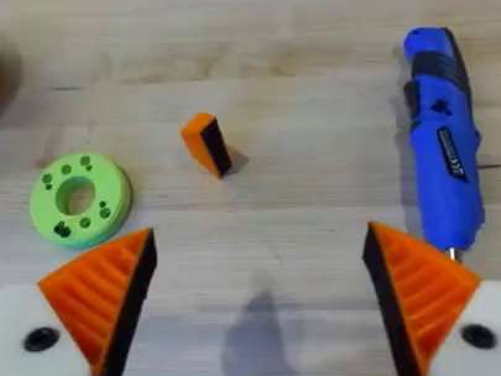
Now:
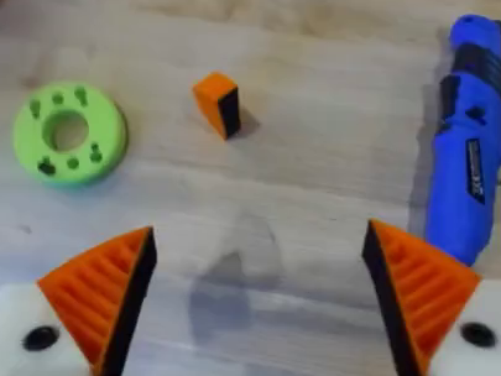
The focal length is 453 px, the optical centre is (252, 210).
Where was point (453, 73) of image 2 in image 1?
[413, 79]
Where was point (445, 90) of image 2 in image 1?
[409, 94]
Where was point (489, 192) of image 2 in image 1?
[470, 171]
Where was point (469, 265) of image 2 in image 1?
[468, 247]
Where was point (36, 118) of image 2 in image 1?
[49, 189]
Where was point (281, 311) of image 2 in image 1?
[299, 326]
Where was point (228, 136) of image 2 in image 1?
[221, 174]
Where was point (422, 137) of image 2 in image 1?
[400, 142]
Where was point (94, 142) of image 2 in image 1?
[102, 200]
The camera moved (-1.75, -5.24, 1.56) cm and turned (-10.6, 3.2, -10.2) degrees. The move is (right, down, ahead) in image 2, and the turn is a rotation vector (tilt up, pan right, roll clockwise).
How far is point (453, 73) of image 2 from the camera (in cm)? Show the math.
Match in image 1: (413, 79)
Lens distortion: small
Without the rotation = (413, 79) rotated by (10.6, -3.2, 10.2) degrees = (424, 17)
Parallax in y = 17 - 73 = -56 px
Pixels from centre = 17 - 210 = -193 px
Depth = (focal length * move down - pixels from centre * move ahead) / parallax = (453 * (-5.24) - (-193) * 1.56) / (-56) = (-2373.72 - (-301.08)) / (-56) = -2072.64 / (-56) = 37.0 cm
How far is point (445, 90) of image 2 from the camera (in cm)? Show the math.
Match in image 1: (409, 94)
Lens distortion: small
Without the rotation = (409, 94) rotated by (10.6, -3.2, 10.2) degrees = (416, 33)
Parallax in y = 33 - 90 = -57 px
Pixels from centre = 33 - 210 = -177 px
Depth = (focal length * move down - pixels from centre * move ahead) / parallax = (453 * (-5.24) - (-177) * 1.56) / (-57) = (-2373.72 - (-276.12)) / (-57) = -2097.6 / (-57) = 36.8 cm
